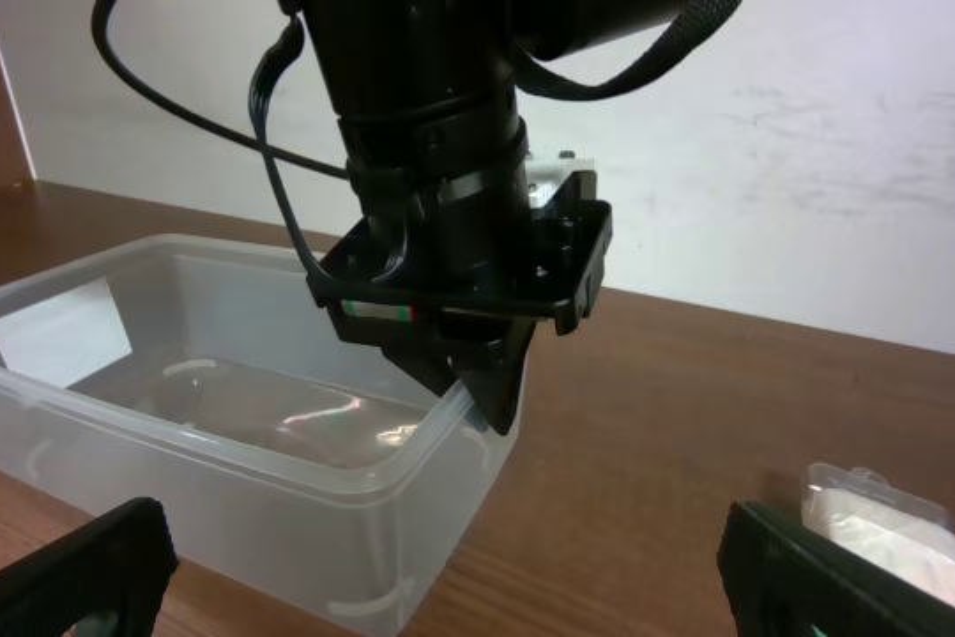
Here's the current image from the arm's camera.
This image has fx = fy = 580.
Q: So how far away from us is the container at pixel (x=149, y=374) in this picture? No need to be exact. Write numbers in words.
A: four hundred thirty-six millimetres
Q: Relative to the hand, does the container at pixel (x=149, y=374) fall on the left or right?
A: left
